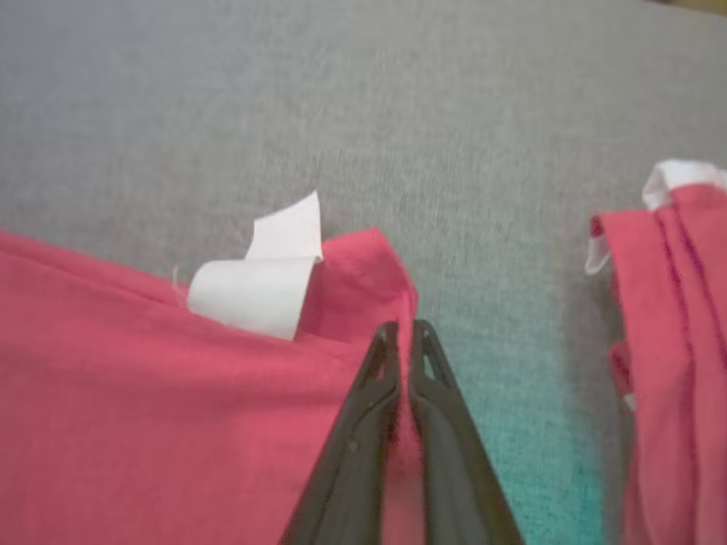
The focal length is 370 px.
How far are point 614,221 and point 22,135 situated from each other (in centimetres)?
22.4

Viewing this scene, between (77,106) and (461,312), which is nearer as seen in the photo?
(461,312)

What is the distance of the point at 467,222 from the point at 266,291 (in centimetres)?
7.5

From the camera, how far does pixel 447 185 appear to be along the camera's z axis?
0.143m

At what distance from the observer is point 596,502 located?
0.327ft

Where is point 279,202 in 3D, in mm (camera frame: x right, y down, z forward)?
(-30, -25, 142)

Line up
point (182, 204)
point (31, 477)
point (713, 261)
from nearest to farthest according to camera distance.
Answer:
point (713, 261) < point (31, 477) < point (182, 204)

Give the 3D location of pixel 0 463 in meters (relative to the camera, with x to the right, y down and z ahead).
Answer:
(-0.109, 0.057, 0.112)

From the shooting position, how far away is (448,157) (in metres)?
0.149

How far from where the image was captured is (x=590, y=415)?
10.9 cm

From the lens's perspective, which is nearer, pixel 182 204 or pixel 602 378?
pixel 602 378

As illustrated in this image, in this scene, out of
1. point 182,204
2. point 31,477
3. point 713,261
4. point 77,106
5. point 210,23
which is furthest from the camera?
point 210,23

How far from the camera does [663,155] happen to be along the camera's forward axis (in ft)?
0.483

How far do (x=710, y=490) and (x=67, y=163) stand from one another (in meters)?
0.223

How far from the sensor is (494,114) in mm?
158

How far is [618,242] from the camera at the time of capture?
9.6cm

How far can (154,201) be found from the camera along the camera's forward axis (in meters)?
0.145

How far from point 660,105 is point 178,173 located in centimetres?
20.9

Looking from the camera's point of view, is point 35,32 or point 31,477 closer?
point 31,477

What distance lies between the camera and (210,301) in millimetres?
113

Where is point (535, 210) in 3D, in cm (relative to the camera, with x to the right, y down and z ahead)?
(6.4, -2.4, 13.7)

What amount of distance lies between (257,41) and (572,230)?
16.3 centimetres

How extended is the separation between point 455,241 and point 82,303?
0.124m
